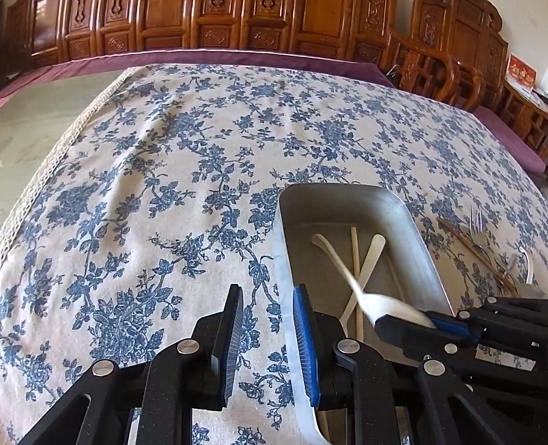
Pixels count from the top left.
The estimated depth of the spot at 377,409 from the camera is 5.3 cm.
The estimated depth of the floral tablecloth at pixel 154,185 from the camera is 29.5 cm.
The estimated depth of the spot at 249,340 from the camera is 19.9 cm.
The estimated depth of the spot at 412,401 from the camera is 6.2 cm.
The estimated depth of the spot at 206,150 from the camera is 34.4 cm.
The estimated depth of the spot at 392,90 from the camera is 62.3 cm.
